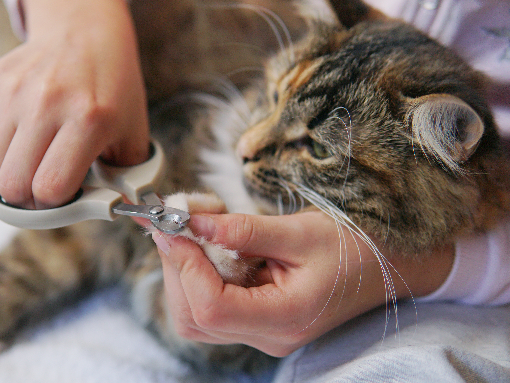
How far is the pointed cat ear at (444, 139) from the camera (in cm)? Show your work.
Endpoints: (453, 95), (453, 172)
Real size: about 4.1 cm
Size in the image = 172 - 95 = 77 px
Focal length: about 800 px
Distance from the camera = focal length * real size / size in the image = 800 * 4.1 / 77 = 42.6 cm
